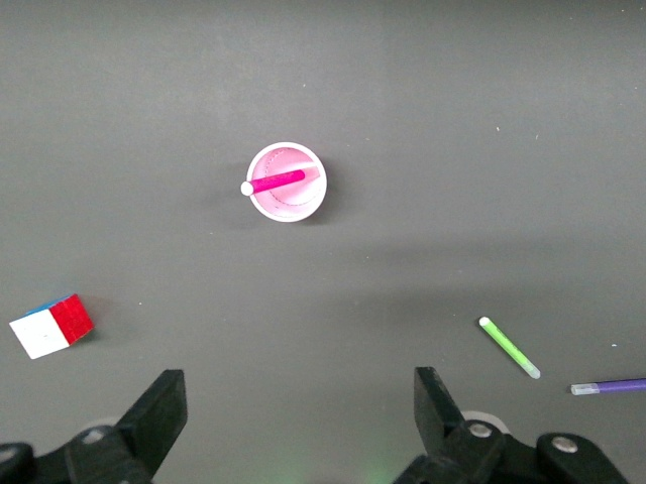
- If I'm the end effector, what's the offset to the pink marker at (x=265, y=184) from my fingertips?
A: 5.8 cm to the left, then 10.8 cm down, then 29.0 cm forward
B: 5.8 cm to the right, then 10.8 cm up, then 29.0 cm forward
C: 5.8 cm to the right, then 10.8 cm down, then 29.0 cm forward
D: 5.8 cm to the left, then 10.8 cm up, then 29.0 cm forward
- D
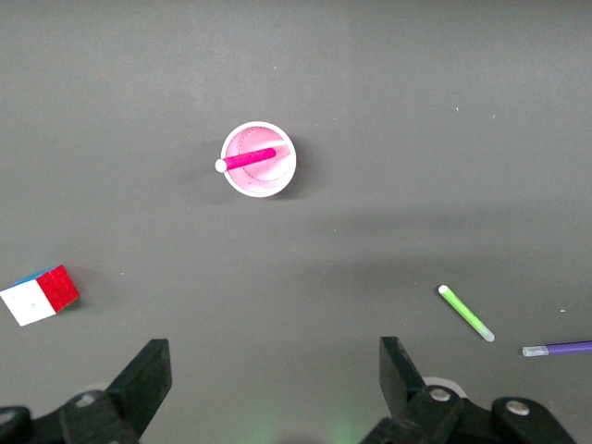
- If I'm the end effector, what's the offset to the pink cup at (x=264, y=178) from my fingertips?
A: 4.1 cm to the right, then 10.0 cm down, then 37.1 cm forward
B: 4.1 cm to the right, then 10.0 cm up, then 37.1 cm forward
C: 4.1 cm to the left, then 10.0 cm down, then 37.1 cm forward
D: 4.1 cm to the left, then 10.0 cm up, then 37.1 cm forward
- D
